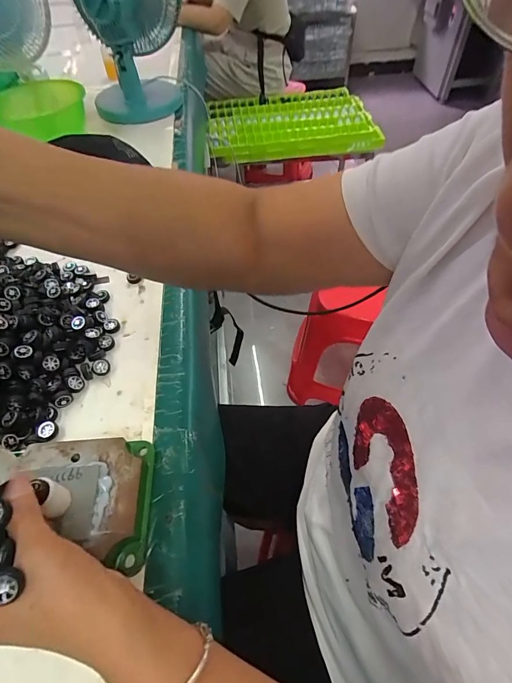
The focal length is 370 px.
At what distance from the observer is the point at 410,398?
0.775ft

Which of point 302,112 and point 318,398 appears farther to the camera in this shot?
point 302,112

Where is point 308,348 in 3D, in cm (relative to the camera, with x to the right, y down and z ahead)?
(17.1, 2.2, 119.5)

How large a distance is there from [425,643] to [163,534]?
0.724ft

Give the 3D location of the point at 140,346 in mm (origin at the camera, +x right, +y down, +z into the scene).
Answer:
(-145, 6, 459)

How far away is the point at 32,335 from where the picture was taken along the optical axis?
410 millimetres

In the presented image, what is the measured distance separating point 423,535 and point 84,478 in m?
0.275

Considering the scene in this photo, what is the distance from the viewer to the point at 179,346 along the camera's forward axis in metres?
0.461

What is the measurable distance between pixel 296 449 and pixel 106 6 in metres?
0.906

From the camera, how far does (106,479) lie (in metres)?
0.332

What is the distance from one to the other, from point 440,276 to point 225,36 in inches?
71.48

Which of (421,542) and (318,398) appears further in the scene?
(318,398)

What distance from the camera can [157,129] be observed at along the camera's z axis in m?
0.853

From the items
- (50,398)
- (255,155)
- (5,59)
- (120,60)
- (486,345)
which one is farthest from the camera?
(255,155)

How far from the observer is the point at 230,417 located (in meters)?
0.591

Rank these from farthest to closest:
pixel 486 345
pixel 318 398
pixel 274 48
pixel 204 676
pixel 274 48 > pixel 318 398 > pixel 204 676 > pixel 486 345

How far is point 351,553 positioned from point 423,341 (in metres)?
0.218

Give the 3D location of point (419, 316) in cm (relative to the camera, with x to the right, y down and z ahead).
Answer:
(10.8, -1.7, 24.2)

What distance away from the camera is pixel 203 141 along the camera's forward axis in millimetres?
1101

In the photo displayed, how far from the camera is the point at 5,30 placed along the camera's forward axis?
2.261 feet

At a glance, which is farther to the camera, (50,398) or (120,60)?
(120,60)

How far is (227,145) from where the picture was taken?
1289 millimetres

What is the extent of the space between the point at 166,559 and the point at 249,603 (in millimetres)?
257
